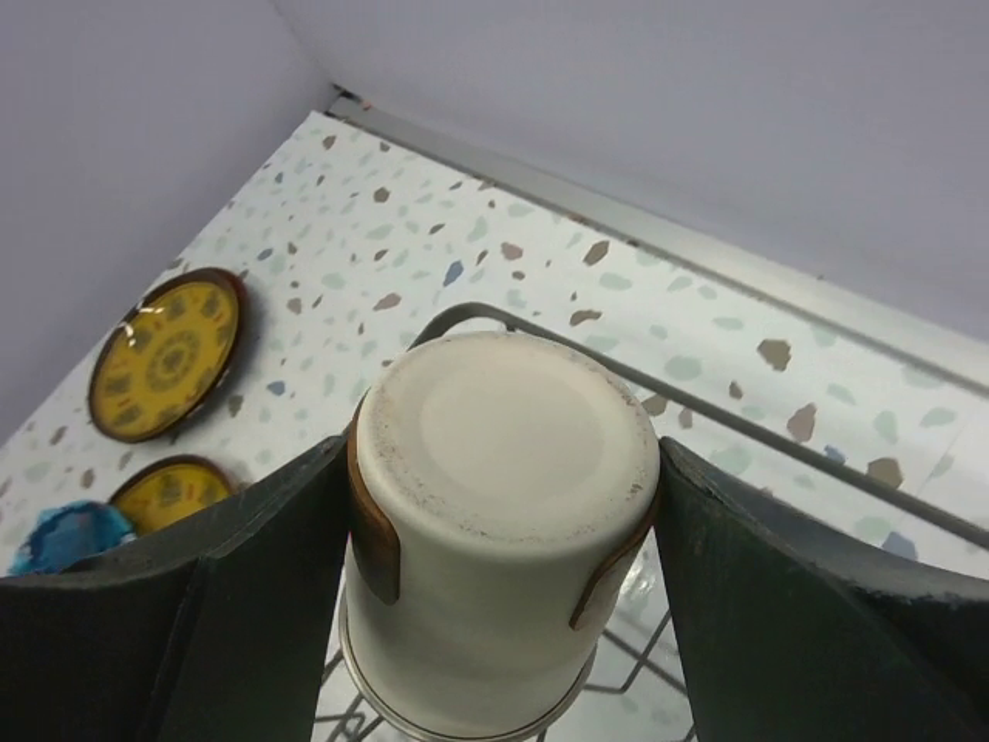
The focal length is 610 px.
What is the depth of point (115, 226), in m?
0.558
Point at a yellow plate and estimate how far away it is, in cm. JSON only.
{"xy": [166, 356], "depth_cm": 49.5}
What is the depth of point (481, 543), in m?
0.104
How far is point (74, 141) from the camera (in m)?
0.508
